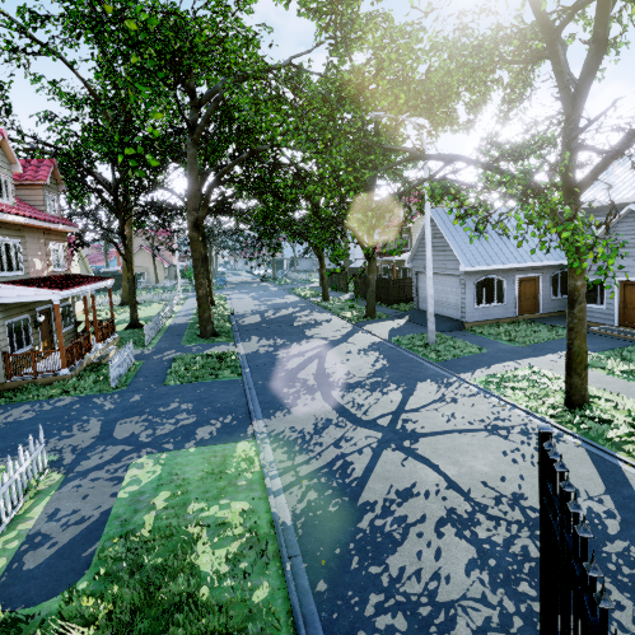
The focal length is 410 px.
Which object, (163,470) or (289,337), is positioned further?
(289,337)

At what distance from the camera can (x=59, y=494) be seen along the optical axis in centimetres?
878

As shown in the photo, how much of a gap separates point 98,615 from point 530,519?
6495 millimetres

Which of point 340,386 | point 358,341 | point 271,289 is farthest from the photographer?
point 271,289

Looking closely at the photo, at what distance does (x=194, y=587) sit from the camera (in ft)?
20.5

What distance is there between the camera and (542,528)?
12.3 feet

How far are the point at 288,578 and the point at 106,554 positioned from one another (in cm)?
302

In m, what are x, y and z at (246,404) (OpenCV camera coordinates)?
(-2.18, 2.65, 13.21)

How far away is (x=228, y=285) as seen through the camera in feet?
207

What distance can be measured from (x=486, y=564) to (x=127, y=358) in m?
15.7

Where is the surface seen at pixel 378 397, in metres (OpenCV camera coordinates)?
(1.94, 2.45, 12.79)

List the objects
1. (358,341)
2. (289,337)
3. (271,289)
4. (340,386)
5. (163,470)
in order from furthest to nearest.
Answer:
1. (271,289)
2. (289,337)
3. (358,341)
4. (340,386)
5. (163,470)

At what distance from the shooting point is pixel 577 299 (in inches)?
399

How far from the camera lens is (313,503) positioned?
25.9 feet

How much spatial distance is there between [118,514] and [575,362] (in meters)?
11.0

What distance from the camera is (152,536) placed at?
23.9ft

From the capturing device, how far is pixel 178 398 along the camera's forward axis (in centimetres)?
1384

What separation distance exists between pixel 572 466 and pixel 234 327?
21.5 m

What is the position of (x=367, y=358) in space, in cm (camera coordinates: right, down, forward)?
(215, 167, 1734)

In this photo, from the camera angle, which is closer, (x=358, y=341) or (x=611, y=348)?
(x=611, y=348)

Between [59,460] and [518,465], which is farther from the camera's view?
[59,460]

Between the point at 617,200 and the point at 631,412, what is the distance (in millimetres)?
14432

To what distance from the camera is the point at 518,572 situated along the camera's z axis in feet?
19.2
